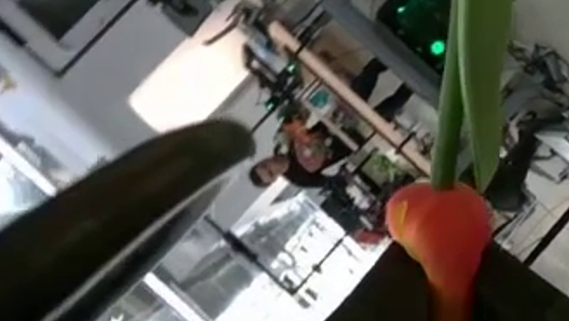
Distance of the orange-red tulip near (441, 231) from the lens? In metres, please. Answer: 0.09 meters
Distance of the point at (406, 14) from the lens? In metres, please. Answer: 2.64 meters
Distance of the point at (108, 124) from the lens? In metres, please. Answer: 4.10 meters
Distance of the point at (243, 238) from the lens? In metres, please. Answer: 3.75 meters
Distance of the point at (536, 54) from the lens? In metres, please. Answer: 2.71 meters
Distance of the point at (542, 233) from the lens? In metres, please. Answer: 3.37 meters
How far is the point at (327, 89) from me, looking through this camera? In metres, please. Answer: 3.05 meters
